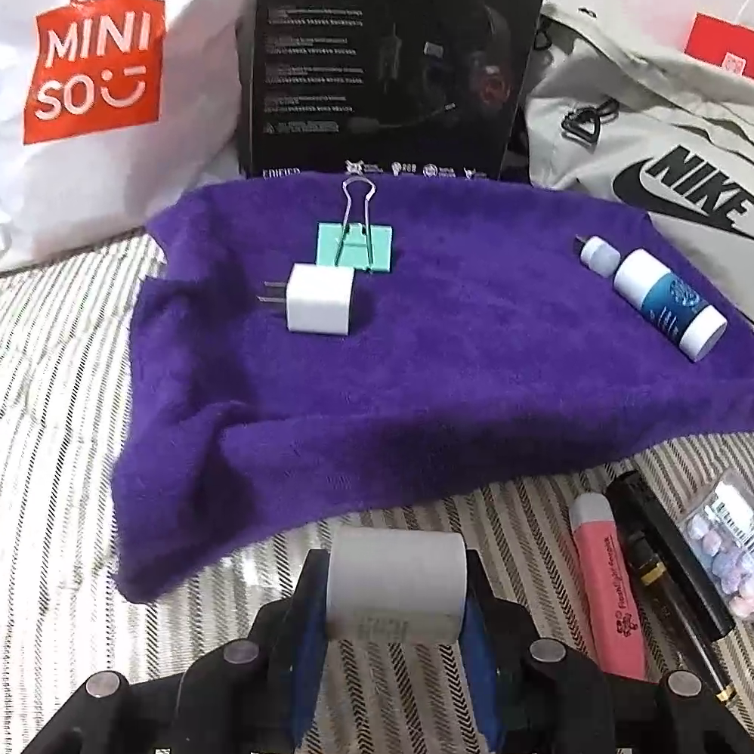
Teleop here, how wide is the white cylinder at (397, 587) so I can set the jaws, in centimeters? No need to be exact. 3 cm, roughly.
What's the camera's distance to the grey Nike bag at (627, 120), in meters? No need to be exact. It's about 0.28 m away.
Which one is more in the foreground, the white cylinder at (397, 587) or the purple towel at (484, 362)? The white cylinder sits closer.
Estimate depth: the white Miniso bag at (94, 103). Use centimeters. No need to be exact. That's 16 cm.
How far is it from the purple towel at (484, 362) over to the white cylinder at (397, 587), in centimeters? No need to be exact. 14 cm
